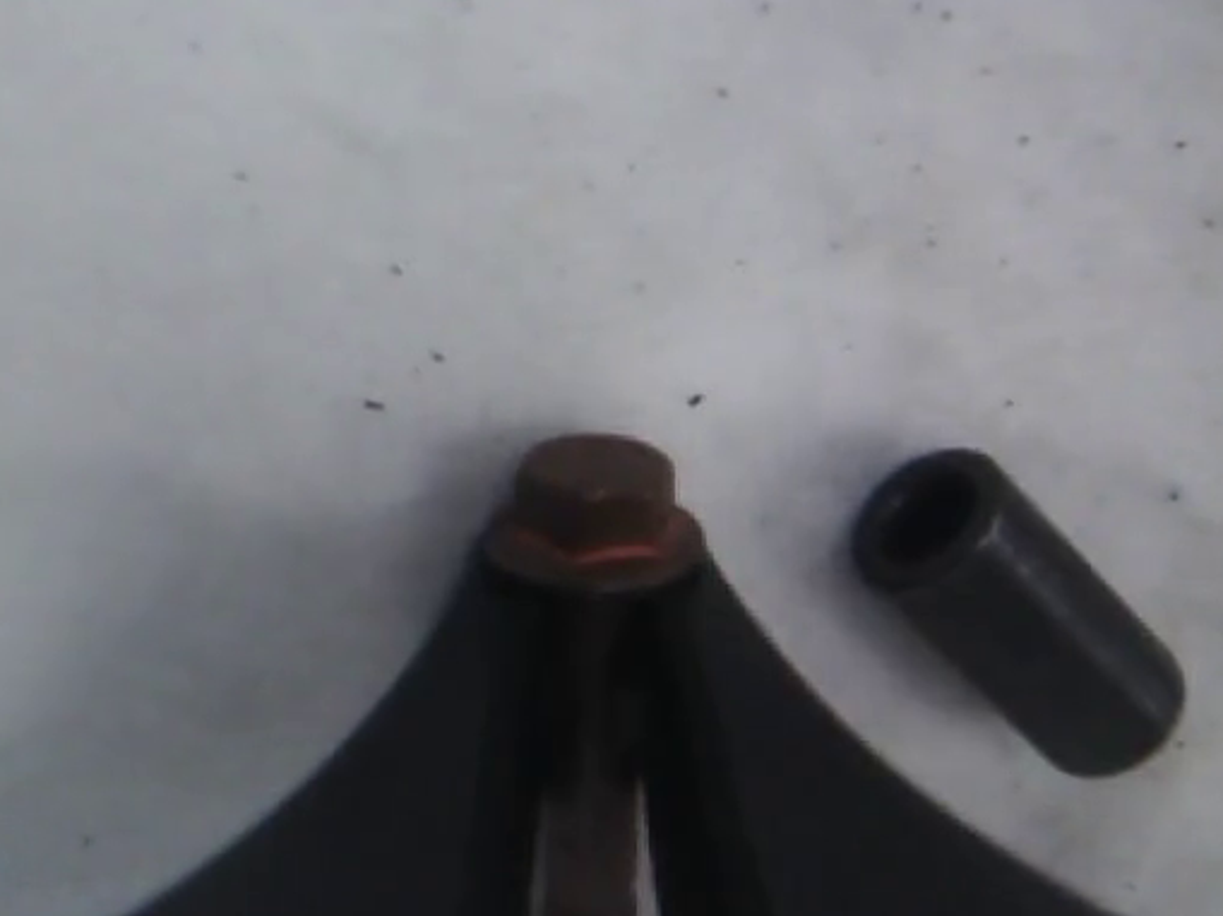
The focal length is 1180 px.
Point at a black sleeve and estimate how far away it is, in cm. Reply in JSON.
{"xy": [1017, 611], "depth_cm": 11.0}
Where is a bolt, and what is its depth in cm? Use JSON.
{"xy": [592, 496], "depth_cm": 9.6}
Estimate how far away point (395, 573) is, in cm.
10.8
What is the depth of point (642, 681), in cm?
10.0
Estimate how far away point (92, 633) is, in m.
0.103
